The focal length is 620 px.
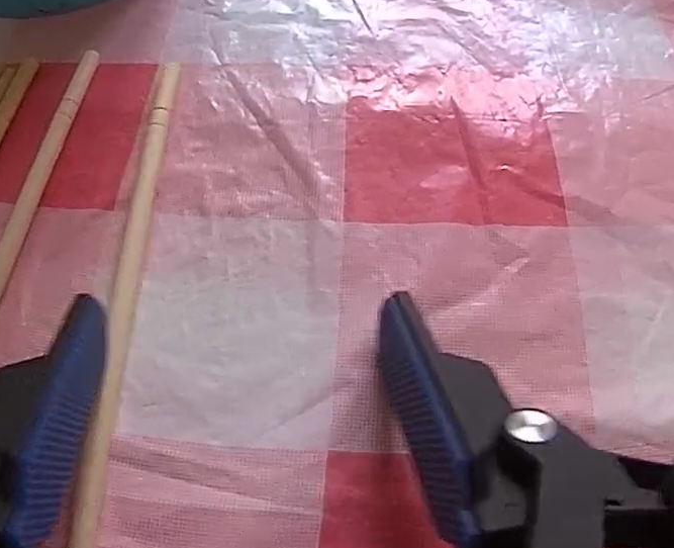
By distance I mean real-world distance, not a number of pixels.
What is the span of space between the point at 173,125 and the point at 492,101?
9.0 cm

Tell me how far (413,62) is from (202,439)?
12.0cm

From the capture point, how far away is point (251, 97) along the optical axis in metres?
0.17

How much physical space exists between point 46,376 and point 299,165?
8.7 cm

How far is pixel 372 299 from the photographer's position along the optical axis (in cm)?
13.9

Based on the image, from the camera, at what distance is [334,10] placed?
0.612 ft

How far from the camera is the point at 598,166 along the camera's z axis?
0.516ft

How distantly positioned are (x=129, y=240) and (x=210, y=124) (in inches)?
1.60

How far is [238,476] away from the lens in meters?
0.12

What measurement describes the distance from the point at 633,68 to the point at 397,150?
0.09 meters

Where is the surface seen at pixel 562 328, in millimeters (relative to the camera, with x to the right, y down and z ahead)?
(51, 14, 136)

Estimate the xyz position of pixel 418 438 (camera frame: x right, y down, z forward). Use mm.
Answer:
(14, 27, 101)

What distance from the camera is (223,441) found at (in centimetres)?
12.2

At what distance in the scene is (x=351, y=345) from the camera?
13.3cm

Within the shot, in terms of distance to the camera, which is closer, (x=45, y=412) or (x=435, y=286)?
(x=45, y=412)

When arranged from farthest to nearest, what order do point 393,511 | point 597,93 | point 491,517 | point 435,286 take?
1. point 597,93
2. point 435,286
3. point 393,511
4. point 491,517

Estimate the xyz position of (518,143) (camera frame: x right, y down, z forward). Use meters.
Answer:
(0.050, -0.033, 0.160)

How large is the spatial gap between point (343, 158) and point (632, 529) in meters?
0.11

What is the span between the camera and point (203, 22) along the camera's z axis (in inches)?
7.22

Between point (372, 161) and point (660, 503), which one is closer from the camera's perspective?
point (660, 503)

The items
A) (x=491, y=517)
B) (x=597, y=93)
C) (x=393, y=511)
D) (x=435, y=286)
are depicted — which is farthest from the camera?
(x=597, y=93)

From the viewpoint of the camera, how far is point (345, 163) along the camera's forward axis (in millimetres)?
157

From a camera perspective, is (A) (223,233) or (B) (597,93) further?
(B) (597,93)
